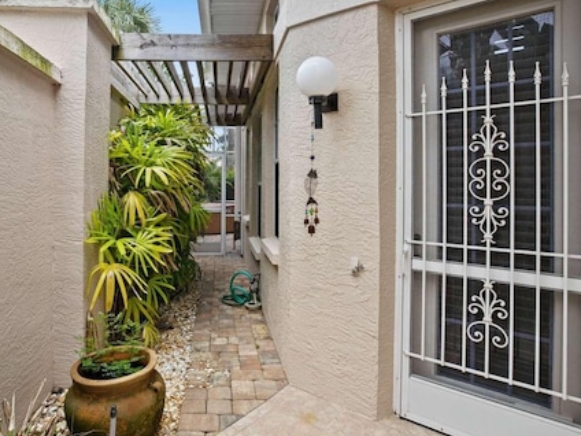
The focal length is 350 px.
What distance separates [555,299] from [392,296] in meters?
1.16

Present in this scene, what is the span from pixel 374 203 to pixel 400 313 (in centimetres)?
107

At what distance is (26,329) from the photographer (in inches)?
118

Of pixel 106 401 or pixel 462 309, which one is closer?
pixel 106 401

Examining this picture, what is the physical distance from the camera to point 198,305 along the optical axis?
6633 millimetres

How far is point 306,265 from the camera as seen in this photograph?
374 centimetres

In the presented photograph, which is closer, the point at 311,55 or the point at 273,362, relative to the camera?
the point at 311,55

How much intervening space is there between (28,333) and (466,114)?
14.8 ft

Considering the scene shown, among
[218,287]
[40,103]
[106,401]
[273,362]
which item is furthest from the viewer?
[218,287]

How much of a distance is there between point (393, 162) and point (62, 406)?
13.6 feet

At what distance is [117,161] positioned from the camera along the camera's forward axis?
4.53 metres

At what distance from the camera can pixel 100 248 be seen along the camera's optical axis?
376 centimetres

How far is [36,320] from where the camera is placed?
316cm

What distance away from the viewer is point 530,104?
2.99 metres

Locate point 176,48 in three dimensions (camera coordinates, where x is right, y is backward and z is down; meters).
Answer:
(-1.61, -4.55, -2.34)

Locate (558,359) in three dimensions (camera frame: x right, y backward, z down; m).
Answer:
(1.98, -2.98, 1.08)

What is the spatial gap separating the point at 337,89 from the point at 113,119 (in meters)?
3.46

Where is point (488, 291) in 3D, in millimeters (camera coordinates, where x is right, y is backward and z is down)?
(1589, -3152, 605)

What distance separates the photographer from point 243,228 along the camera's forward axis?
35.5 ft

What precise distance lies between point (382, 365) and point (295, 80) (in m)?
3.02

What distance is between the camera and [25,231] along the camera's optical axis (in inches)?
117

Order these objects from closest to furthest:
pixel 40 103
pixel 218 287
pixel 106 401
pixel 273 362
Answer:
pixel 106 401 < pixel 40 103 < pixel 273 362 < pixel 218 287

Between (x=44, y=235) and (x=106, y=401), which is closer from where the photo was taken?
(x=106, y=401)
